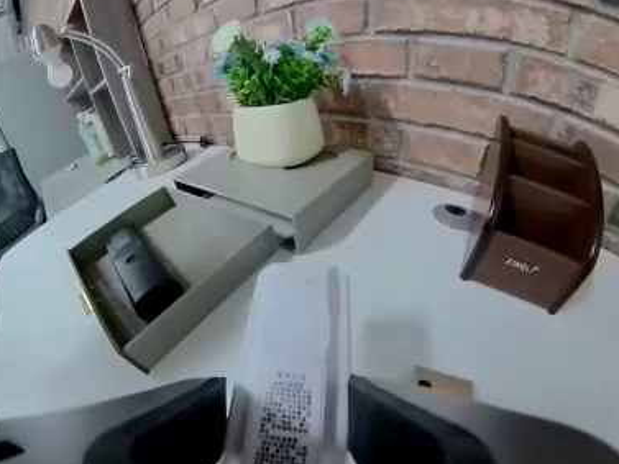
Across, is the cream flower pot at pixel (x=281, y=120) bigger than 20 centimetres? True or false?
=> false
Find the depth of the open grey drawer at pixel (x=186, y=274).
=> approximately 26.2 centimetres
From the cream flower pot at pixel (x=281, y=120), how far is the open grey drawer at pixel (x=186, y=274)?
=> approximately 21.2 centimetres
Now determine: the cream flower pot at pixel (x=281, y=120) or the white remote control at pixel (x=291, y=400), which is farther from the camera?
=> the cream flower pot
